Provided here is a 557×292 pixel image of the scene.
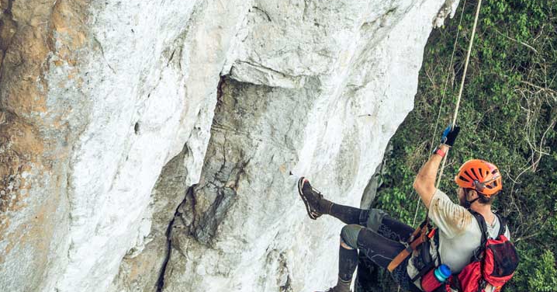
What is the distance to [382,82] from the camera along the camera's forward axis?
658 centimetres

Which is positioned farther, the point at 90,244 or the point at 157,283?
the point at 157,283

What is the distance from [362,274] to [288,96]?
6.31 meters

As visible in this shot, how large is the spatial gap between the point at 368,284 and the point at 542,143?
3902 mm

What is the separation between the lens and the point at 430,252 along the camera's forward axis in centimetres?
433

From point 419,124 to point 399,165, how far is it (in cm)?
77

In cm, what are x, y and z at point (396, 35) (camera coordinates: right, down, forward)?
(136, -127, 652)

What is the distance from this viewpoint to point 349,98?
6.18 meters

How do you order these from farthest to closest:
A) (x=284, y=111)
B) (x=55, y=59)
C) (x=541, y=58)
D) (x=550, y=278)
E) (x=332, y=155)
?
1. (x=541, y=58)
2. (x=550, y=278)
3. (x=332, y=155)
4. (x=284, y=111)
5. (x=55, y=59)

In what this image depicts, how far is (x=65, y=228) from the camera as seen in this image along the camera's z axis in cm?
354

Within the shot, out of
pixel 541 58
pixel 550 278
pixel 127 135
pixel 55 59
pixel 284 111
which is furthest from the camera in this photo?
pixel 541 58

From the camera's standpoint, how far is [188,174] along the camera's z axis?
15.3 ft

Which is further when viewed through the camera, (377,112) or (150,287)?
(377,112)

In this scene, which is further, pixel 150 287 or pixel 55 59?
pixel 150 287

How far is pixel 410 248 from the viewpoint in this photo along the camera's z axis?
4681mm

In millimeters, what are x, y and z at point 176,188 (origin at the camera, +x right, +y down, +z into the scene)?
(-855, 358, 4764)

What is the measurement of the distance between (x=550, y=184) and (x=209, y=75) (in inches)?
287

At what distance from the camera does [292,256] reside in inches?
237

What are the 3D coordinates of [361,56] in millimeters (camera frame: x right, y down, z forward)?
(789, -843, 5329)

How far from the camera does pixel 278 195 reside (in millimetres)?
5016

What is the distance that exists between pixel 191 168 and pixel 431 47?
5.98 m

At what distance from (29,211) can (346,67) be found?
9.21ft

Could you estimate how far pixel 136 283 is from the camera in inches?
196
